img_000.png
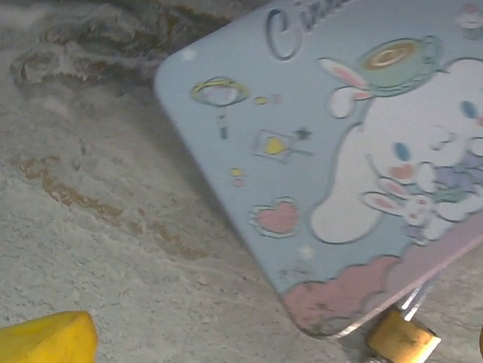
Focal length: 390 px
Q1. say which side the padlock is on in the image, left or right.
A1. Right.

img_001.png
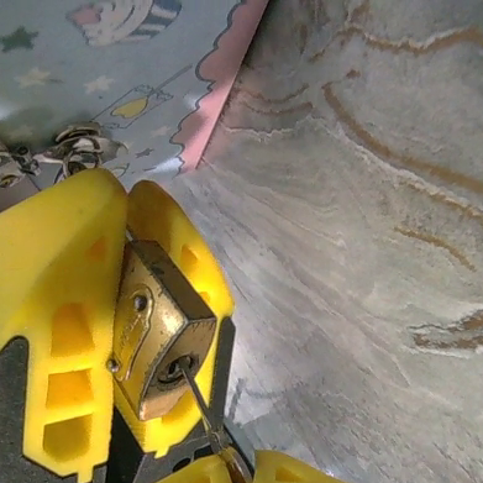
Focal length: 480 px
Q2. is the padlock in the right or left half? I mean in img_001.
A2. Left.

